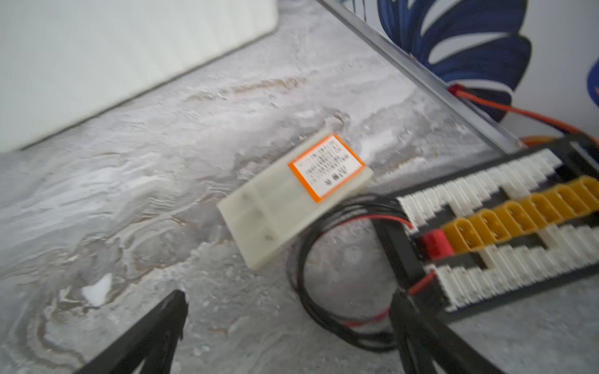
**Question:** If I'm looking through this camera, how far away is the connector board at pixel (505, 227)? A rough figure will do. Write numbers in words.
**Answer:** twelve centimetres

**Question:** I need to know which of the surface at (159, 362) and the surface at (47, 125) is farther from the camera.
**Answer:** the surface at (47, 125)

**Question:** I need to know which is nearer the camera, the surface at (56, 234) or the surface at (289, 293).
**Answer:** the surface at (289, 293)

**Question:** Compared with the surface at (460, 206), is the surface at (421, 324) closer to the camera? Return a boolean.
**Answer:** true

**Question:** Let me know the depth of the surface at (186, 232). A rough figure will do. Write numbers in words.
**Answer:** sixteen centimetres

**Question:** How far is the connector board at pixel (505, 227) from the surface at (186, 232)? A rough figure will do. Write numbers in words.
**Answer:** twenty centimetres

